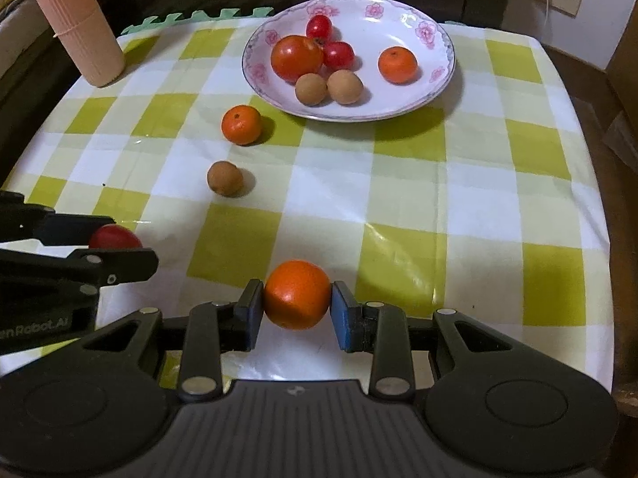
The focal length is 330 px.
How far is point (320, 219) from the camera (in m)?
0.223
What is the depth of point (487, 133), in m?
0.231
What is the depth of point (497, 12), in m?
0.263
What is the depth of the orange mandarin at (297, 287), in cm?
13.9
